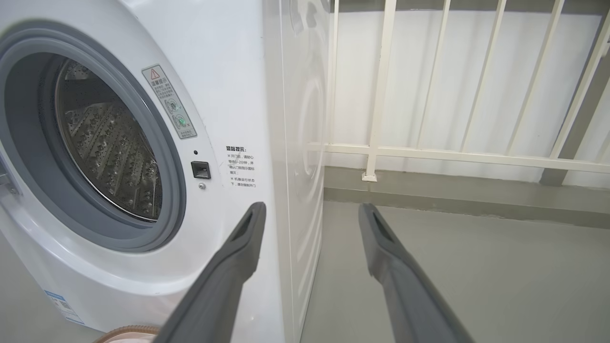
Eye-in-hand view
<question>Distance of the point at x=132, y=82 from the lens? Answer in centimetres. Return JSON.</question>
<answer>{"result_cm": 26}</answer>
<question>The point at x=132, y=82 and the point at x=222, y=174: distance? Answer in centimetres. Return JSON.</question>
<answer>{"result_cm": 15}</answer>
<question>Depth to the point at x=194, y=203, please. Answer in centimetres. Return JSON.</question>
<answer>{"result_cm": 31}</answer>
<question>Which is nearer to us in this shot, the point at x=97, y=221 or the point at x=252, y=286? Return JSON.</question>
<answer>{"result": "point at x=252, y=286"}</answer>
